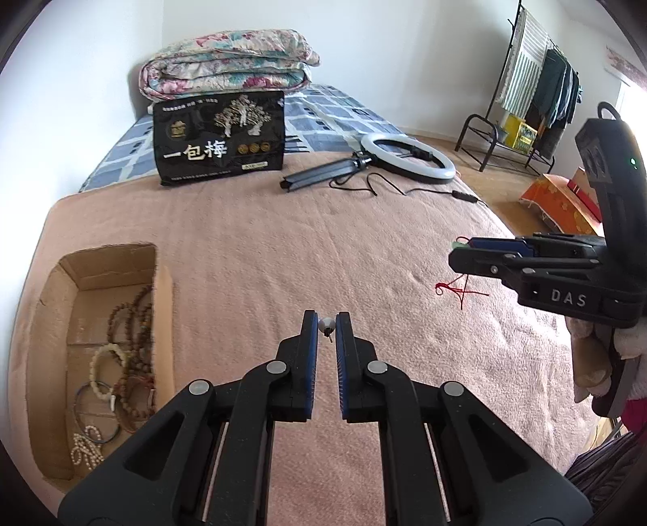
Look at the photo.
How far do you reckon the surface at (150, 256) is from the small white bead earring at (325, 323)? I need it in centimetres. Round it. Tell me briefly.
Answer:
Roughly 21 centimetres in a straight line.
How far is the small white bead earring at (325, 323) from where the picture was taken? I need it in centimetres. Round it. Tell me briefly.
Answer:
Depth: 13 centimetres.
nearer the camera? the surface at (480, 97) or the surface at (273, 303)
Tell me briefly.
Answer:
The surface at (273, 303) is closest.
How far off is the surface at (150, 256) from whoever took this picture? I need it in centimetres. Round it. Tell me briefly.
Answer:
Somewhere near 22 centimetres.
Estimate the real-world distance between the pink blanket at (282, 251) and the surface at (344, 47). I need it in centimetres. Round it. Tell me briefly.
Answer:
roughly 151 centimetres
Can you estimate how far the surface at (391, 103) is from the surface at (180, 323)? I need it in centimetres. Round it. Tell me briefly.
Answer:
Best guess: 184 centimetres.
